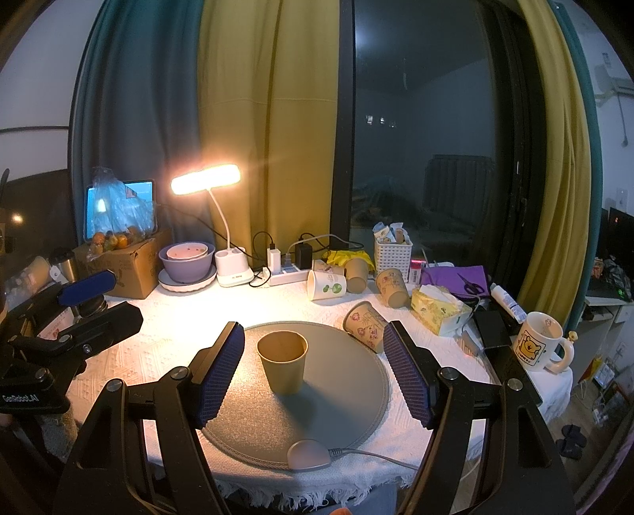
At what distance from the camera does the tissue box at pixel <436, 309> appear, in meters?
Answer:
Estimated at 0.444m.
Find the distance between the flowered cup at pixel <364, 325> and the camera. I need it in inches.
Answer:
The flowered cup at pixel <364, 325> sits about 16.1in away.
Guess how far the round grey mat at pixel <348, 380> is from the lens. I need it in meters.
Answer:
Estimated at 0.350m.
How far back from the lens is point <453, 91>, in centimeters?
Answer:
Depth: 77.9cm.
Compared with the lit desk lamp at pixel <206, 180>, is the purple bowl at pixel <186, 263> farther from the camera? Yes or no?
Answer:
yes
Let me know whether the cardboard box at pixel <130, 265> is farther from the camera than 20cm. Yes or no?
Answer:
yes
